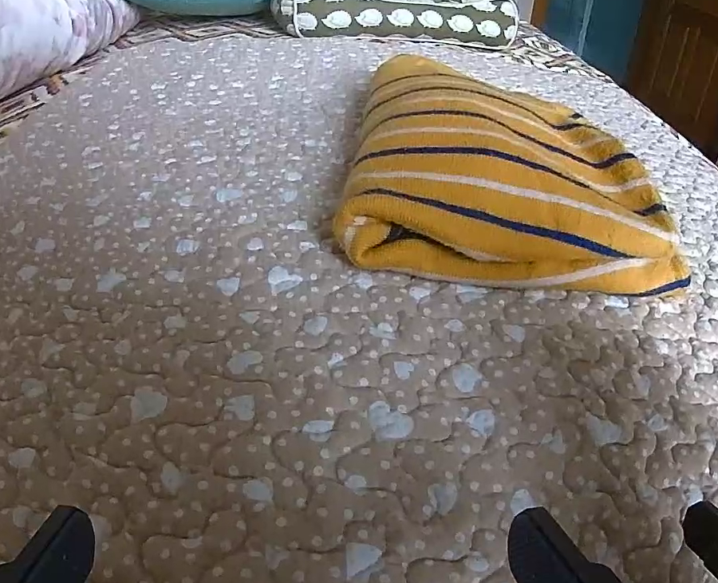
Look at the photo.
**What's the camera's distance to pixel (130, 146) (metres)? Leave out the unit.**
0.381

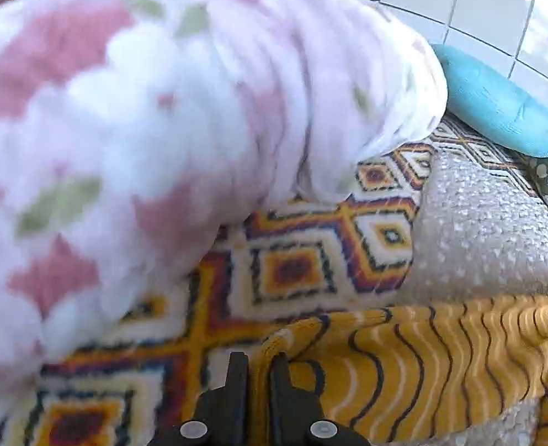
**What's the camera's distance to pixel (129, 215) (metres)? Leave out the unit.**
0.202

